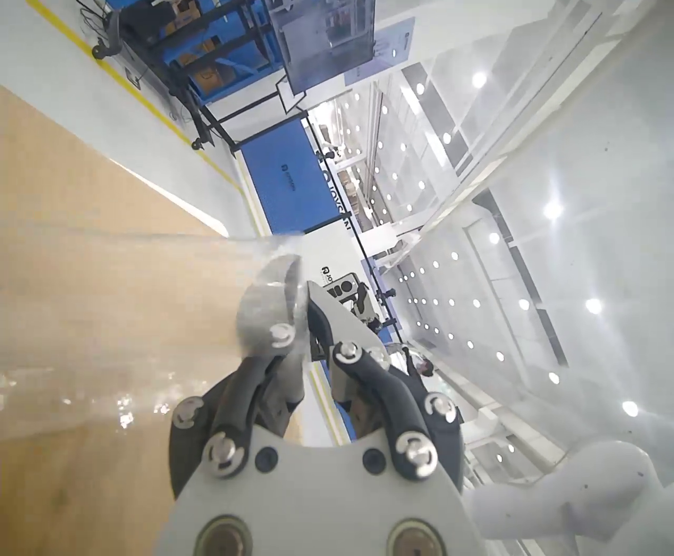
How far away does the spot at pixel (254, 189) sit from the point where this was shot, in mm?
3263 mm
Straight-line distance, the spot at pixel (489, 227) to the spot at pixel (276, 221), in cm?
456.2 cm
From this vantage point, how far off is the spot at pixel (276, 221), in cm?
319.1 cm
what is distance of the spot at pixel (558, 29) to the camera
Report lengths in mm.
2704 mm
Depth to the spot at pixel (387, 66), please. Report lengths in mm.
2966 mm
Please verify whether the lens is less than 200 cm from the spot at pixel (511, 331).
no
